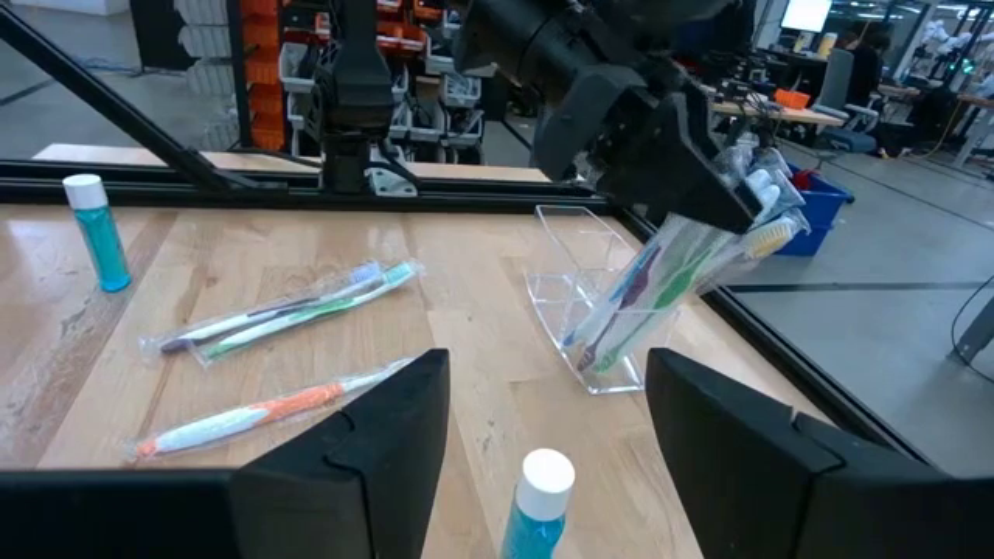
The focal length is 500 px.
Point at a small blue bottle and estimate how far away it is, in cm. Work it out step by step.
Location: (84, 185)
Edges: (80, 174), (118, 289)
Size in pixels = √((118 - 80)² + (289 - 174)²) = 121 px
Physical size ≈ 9.3 cm
Distance from the camera = focal length · physical size / size in pixels = 500 · 9.3 / 121 = 38.4 cm
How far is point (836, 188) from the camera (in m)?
2.80
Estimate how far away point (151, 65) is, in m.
3.47
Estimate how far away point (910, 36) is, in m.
4.57
